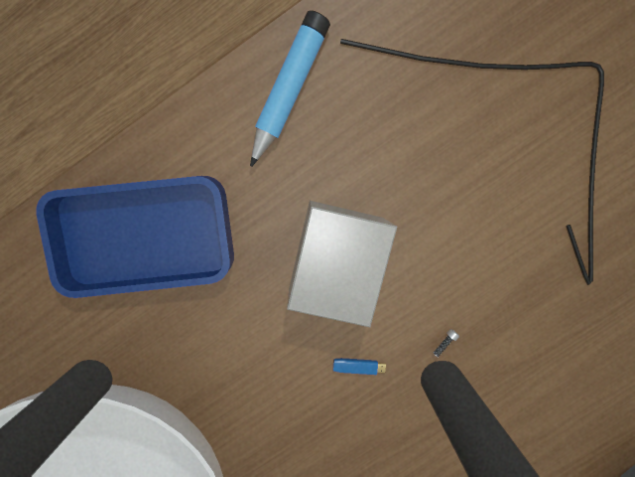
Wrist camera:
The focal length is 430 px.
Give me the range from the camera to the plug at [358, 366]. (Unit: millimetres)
346 millimetres
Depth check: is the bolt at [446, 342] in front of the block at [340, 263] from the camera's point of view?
no
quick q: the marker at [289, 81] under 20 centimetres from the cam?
no
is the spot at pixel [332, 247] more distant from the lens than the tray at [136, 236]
no
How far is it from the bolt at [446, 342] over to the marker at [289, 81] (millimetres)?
232 millimetres
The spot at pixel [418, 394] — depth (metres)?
0.359 metres
